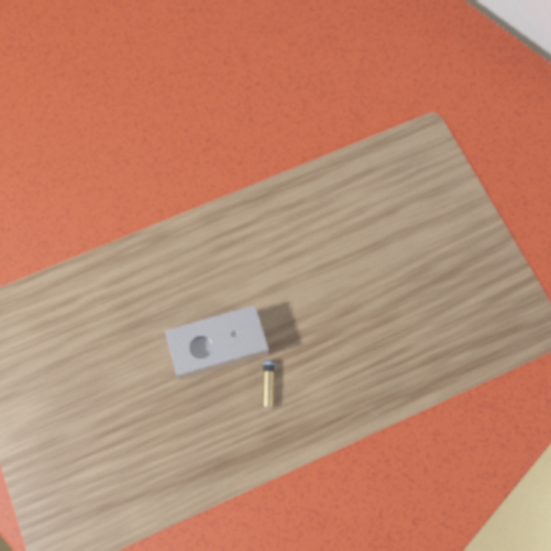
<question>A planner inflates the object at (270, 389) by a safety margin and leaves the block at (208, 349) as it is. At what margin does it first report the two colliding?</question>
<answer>around 6mm</answer>
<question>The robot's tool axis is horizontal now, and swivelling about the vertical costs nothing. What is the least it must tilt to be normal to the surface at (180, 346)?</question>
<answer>around 90 deg</answer>
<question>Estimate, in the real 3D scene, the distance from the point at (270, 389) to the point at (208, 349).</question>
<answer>around 70mm</answer>
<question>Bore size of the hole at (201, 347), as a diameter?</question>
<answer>around 22mm</answer>
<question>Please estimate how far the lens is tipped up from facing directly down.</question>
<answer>around 17 deg</answer>
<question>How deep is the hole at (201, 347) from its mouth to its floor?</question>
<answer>around 14mm</answer>
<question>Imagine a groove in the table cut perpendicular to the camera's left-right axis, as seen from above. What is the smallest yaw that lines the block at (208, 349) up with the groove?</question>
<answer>around 73 deg</answer>
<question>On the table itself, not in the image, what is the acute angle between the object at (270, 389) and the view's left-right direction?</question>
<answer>around 89 deg</answer>
